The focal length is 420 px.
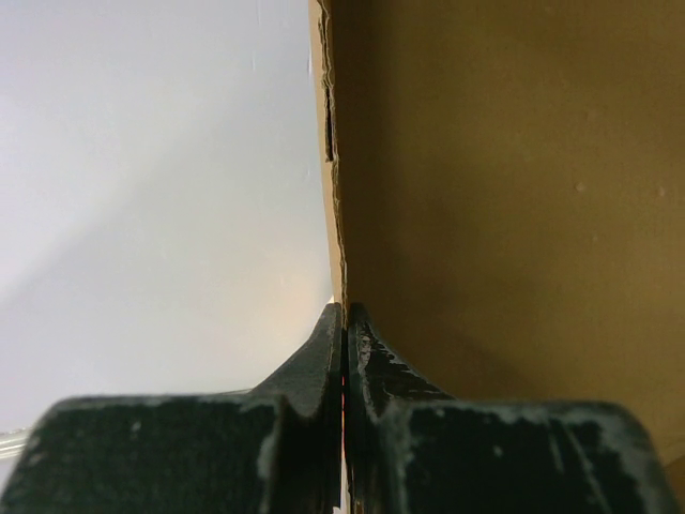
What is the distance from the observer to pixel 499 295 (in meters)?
0.181

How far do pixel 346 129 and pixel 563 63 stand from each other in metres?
0.092

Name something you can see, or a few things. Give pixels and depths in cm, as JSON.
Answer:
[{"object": "cardboard", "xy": [503, 214], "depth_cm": 17.4}]

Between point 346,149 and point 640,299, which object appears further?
point 640,299

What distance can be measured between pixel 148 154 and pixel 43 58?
0.455ft

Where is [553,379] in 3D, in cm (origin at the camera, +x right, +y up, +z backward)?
(9.6, -5.8, -19.4)

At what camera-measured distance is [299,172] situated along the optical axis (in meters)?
0.594

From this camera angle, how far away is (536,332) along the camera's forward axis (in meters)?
0.187

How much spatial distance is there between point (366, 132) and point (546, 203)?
0.082 metres

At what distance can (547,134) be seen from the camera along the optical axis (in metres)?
0.170

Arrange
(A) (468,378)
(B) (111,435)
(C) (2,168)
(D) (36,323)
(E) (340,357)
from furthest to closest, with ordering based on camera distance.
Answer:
1. (D) (36,323)
2. (C) (2,168)
3. (A) (468,378)
4. (E) (340,357)
5. (B) (111,435)

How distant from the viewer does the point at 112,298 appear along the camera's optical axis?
613 millimetres

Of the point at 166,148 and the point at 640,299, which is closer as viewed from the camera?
the point at 640,299

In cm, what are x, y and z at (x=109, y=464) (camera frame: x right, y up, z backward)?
(-1.8, -1.6, -3.1)

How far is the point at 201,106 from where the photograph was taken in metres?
0.514

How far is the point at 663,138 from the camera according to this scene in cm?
18.0

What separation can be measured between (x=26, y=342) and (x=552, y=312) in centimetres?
71.4

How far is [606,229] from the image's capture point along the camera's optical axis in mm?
183
